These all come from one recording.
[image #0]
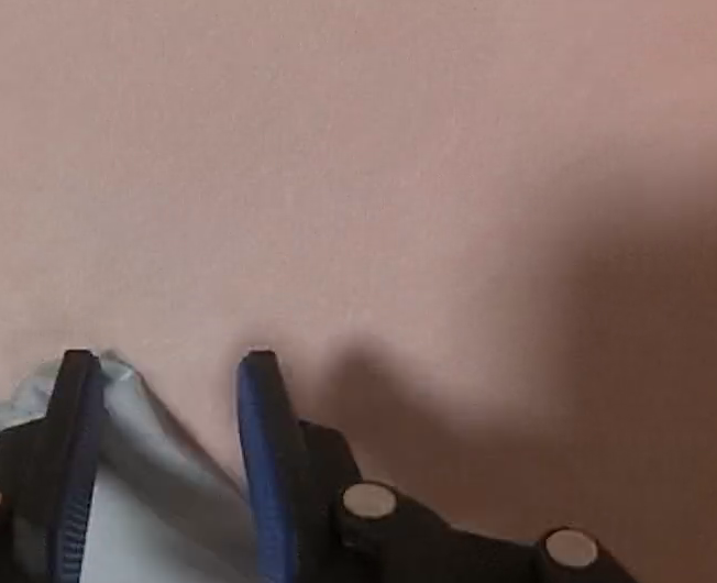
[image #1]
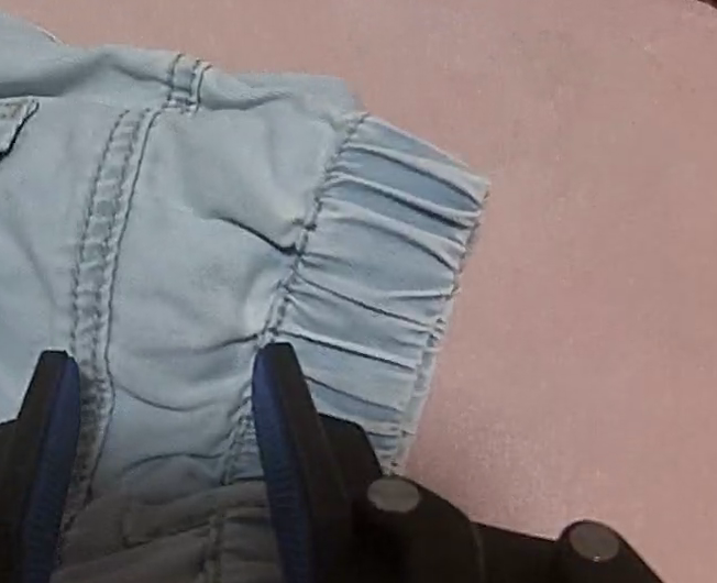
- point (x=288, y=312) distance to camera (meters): 0.134
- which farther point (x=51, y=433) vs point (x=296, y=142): point (x=296, y=142)
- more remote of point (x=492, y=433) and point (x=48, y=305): point (x=492, y=433)
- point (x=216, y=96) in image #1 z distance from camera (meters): 0.147
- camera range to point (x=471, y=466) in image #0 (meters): 0.132
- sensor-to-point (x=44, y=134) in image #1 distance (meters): 0.137
